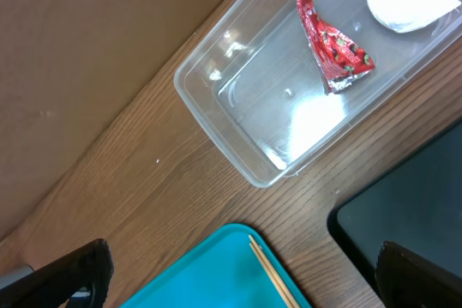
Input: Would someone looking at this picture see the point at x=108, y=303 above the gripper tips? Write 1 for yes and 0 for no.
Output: 0.
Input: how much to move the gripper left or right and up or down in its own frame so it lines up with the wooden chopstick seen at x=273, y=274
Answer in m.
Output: 0.043 meters right, 0.256 meters down.
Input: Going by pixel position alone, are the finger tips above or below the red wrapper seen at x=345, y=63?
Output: Below.
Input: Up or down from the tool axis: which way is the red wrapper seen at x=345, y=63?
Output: Up.
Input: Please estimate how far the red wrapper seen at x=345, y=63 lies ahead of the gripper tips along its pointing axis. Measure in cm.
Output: 30.5 centimeters.
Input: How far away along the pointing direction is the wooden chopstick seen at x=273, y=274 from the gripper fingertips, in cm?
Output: 22.3 centimeters.
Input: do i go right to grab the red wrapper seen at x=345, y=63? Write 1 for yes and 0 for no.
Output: 1
